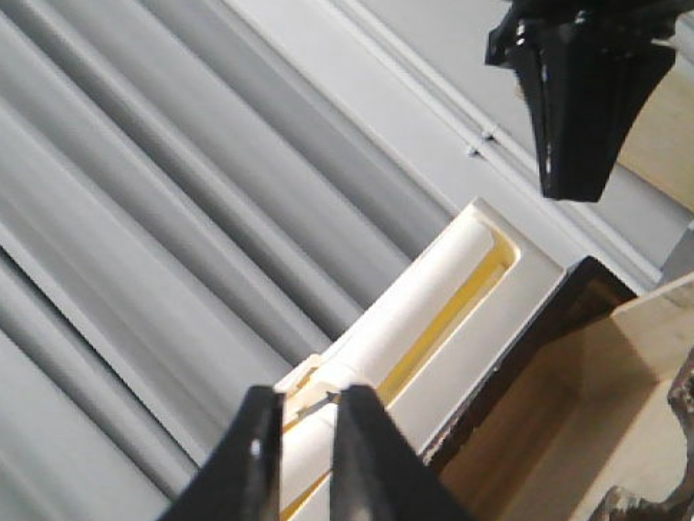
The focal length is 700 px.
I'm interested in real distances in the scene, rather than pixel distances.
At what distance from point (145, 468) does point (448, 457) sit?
55.6 cm

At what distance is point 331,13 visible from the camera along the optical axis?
1.183 m

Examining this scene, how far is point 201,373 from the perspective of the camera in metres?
0.867

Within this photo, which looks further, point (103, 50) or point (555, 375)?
point (103, 50)

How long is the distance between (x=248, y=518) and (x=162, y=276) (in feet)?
2.791

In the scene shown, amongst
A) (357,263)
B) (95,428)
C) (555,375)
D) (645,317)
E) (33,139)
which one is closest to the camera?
(645,317)

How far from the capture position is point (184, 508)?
0.076 metres

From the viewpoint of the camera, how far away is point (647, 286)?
1157 millimetres

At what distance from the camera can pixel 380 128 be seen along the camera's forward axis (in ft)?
3.714

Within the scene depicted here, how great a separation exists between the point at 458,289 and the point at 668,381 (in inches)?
5.39

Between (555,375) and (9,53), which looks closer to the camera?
(555,375)

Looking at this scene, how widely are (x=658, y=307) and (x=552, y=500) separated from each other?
0.128m

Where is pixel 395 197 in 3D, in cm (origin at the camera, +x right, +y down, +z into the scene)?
(7.4, -9.8, 109.8)

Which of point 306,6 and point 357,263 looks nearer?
point 357,263

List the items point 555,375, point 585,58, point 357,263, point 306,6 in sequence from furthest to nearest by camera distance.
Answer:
point 306,6 > point 357,263 > point 555,375 > point 585,58

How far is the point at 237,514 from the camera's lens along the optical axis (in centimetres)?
7.5

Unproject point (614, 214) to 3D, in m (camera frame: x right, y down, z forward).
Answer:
(0.439, -0.076, 1.195)

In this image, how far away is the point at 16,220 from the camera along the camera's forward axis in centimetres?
87.8

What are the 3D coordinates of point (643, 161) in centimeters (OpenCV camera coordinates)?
(50.5, -17.0, 124.2)

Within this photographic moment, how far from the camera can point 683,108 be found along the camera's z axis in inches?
52.03

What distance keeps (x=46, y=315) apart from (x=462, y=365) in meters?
0.610

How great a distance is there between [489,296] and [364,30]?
876 mm

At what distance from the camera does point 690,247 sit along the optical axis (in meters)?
1.153
